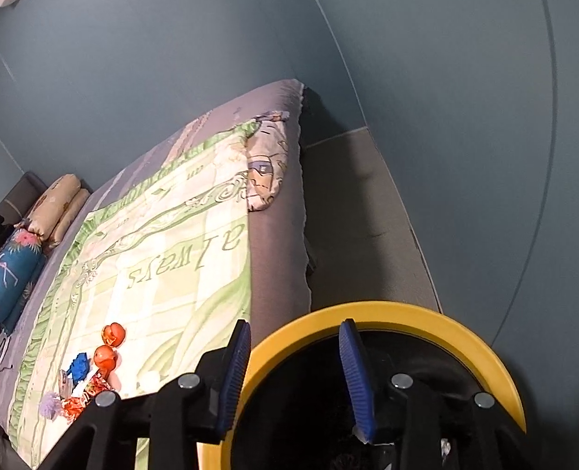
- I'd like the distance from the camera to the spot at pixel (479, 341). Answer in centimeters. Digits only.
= 18
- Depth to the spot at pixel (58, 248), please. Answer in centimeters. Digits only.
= 141
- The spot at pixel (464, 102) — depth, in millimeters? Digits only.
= 231
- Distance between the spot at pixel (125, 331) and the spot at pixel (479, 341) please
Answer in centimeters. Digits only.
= 60
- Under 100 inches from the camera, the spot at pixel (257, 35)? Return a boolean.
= true
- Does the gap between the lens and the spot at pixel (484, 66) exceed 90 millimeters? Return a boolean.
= true
